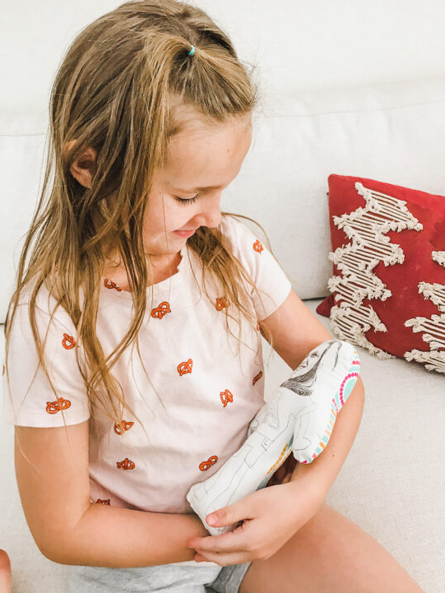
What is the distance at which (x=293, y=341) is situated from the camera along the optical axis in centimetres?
97

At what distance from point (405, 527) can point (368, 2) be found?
43.4 inches

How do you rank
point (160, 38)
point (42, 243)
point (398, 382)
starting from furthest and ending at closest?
point (398, 382)
point (42, 243)
point (160, 38)

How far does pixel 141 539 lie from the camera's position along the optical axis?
82 cm

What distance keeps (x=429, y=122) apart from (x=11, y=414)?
0.97 meters

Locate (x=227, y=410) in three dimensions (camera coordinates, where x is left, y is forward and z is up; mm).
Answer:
(-6, 893, -146)

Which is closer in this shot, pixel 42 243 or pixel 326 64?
pixel 42 243

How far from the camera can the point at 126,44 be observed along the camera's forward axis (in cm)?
68

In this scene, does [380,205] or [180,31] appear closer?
[180,31]

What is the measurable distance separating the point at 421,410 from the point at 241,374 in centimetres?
39

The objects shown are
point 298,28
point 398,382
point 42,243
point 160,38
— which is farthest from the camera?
point 298,28

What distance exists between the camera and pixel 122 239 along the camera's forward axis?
77cm

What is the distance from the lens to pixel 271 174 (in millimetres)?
1311

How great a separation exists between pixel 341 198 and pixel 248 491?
2.05 ft

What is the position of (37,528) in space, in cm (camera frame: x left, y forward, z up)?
(21, 80, -27)

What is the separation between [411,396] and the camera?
1177mm

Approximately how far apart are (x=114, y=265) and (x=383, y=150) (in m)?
0.72

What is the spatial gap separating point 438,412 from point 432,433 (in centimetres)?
6

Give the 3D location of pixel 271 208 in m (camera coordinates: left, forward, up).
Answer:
(-0.09, 1.32, 0.17)

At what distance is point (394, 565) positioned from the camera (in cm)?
86

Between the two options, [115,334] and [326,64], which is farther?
[326,64]

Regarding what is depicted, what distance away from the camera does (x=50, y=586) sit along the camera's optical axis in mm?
928

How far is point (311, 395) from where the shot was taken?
2.77ft
